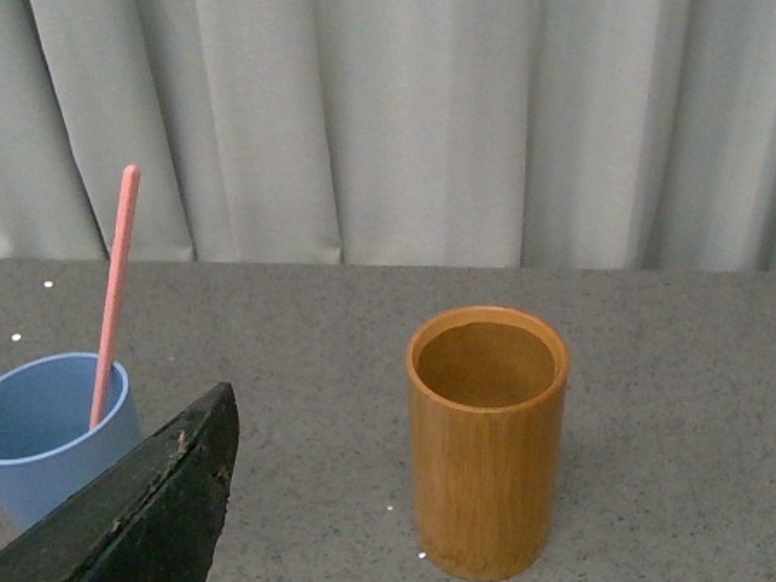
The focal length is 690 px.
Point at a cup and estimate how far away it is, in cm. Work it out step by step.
Location: (486, 366)
Edge pixels: (487, 306), (487, 579)
Span in the image = 579 - 306 = 273 px
True span ≈ 15.0 cm
Distance = focal length × true span / span in the image = 690 × 15.0 / 273 = 37.9 cm
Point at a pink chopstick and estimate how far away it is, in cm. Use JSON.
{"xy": [128, 190], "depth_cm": 35.7}
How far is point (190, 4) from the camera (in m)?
0.55
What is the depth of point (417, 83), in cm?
57.2
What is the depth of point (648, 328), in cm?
57.1
